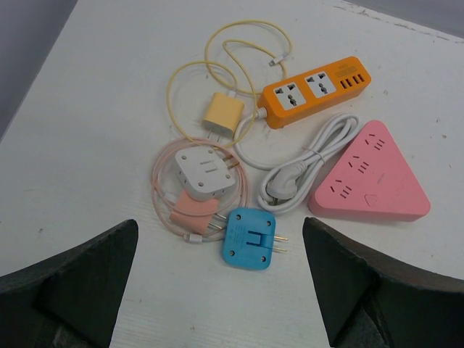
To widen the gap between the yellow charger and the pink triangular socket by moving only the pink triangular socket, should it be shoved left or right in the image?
right

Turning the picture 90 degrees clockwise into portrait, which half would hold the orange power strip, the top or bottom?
bottom

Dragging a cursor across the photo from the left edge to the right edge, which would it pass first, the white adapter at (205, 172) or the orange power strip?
the white adapter

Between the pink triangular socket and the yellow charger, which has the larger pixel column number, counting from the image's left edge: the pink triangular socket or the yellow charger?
the pink triangular socket

